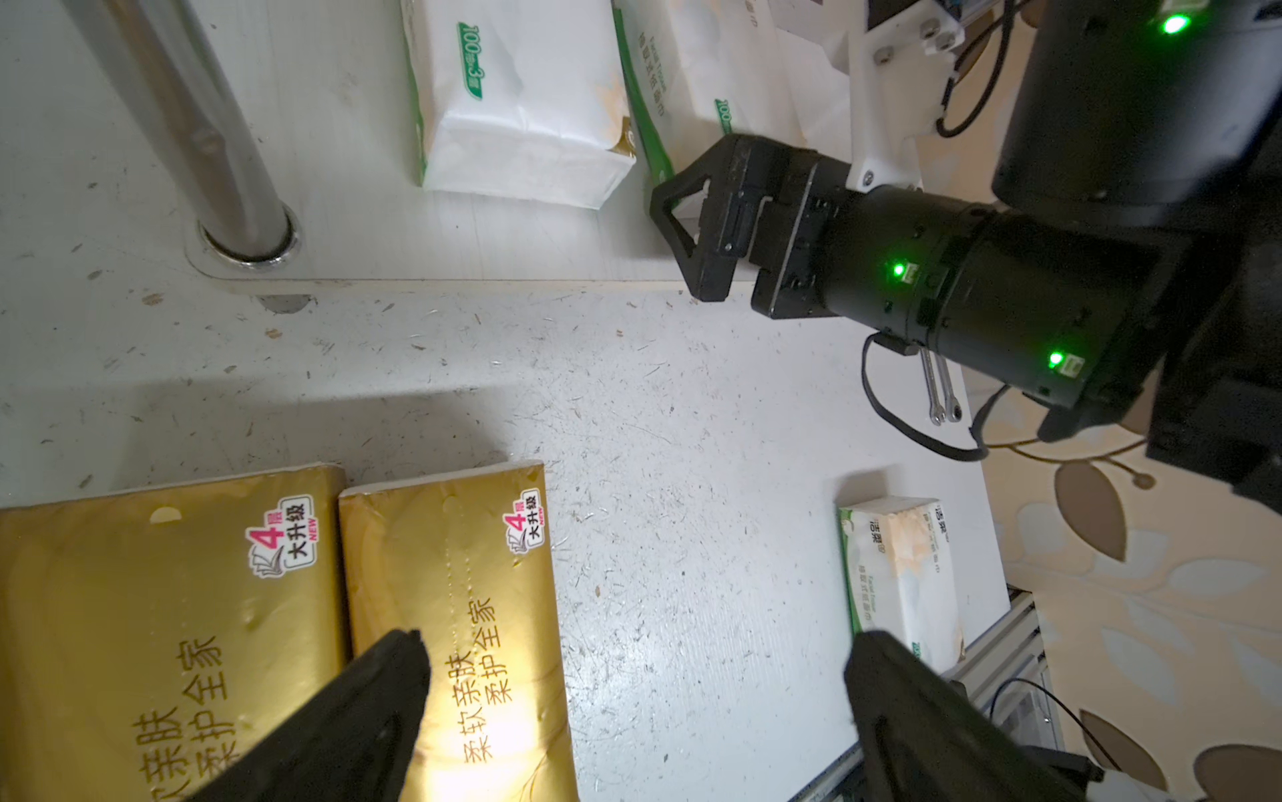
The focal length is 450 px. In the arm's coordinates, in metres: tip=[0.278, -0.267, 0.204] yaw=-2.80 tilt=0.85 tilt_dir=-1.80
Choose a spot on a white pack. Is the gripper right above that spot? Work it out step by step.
White pack: at (518, 76)
Going straight down, the gripper lands at: (498, 579)
Gap right in the picture ~ -0.018 m, after correcting for the viewing angle (in raw pixels, the point is right of the landing spot)
Gap up in the picture ~ 0.182 m
Picture right, in the arm's axes = (cos(yaw), sin(yaw)) = (cos(-2.80), sin(-2.80)) = (-0.942, -0.335)
Picture up, in the arm's axes = (-sin(yaw), cos(yaw)) = (0.335, -0.942)
Move = gap right * picture right + gap up * picture up = -0.018 * (-0.942, -0.335) + 0.182 * (0.335, -0.942) = (0.078, -0.165) m
New position = tip + move = (0.278, -0.267) + (0.078, -0.165) = (0.356, -0.432) m
Distance to move = sqrt(0.078**2 + (-0.165)**2) = 0.183 m
Lined up (within 0.02 m)? 0.183 >= 0.02, so no
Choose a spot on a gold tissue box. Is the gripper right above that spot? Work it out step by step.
Gold tissue box: at (447, 547)
Going straight down, the gripper lands at: (498, 579)
Gap right in the picture ~ -0.021 m
Gap up in the picture ~ 0.014 m
Picture right, in the arm's axes = (cos(yaw), sin(yaw)) = (cos(-2.80), sin(-2.80)) = (-0.942, -0.335)
Picture up, in the arm's axes = (-sin(yaw), cos(yaw)) = (0.335, -0.942)
Move = gap right * picture right + gap up * picture up = -0.021 * (-0.942, -0.335) + 0.014 * (0.335, -0.942) = (0.024, -0.006) m
New position = tip + move = (0.278, -0.267) + (0.024, -0.006) = (0.302, -0.273) m
Distance to move = sqrt(0.024**2 + (-0.006)**2) = 0.025 m
Lined up (within 0.02 m)? 0.025 >= 0.02, so no
